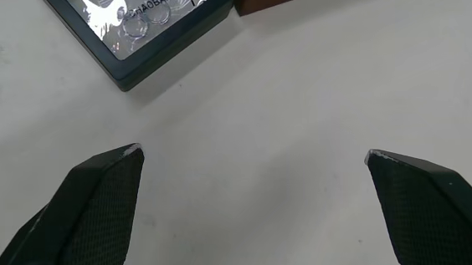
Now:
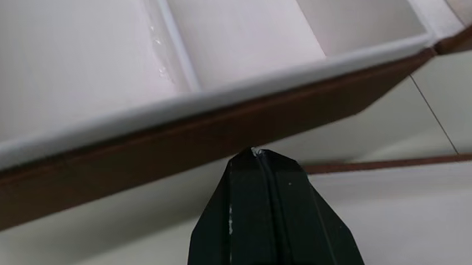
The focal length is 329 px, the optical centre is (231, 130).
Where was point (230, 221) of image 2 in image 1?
on the gripper
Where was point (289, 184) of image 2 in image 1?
on the gripper
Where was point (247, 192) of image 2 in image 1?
on the gripper
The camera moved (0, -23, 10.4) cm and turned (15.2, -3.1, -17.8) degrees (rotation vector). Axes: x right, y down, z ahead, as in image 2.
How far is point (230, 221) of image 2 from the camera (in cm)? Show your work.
Same point in image 1: it moves with the camera, so can't triangulate
Depth ≈ 6.3 cm
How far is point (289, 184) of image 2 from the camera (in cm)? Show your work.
Same point in image 1: it moves with the camera, so can't triangulate
Depth ≈ 7.1 cm
